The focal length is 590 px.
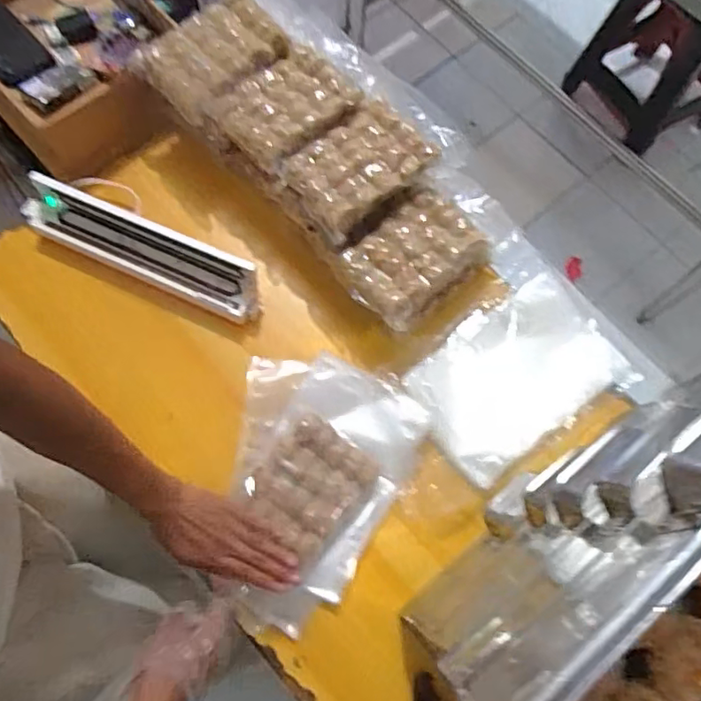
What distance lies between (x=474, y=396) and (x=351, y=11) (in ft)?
5.22

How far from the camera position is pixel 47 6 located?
0.92m

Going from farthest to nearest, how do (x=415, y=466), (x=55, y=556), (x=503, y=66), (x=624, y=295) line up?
1. (x=503, y=66)
2. (x=624, y=295)
3. (x=415, y=466)
4. (x=55, y=556)

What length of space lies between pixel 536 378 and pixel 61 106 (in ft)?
2.53

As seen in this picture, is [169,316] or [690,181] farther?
[690,181]

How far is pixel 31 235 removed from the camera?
868 millimetres

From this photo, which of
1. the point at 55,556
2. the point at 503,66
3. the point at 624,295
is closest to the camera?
the point at 55,556

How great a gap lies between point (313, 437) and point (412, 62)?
64.12 inches

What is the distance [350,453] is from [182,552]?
0.23 meters

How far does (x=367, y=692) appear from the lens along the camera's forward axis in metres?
0.71

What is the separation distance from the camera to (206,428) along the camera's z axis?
0.84 metres

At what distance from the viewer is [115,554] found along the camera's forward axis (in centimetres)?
91.2

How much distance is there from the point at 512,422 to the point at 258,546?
0.38 meters

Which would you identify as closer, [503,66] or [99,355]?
[99,355]

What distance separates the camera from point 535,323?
83.1 cm

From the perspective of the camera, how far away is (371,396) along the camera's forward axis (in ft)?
2.58

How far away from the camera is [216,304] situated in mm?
834

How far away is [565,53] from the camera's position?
2.04m

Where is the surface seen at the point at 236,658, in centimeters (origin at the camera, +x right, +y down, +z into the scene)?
(-25.9, 70.2, 134.3)

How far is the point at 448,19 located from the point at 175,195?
4.830ft

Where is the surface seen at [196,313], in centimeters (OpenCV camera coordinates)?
(-22.3, -5.3, 84.8)

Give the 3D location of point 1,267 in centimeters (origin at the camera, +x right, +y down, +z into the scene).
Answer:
(-52.2, -12.4, 88.0)

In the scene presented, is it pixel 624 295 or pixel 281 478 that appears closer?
pixel 281 478
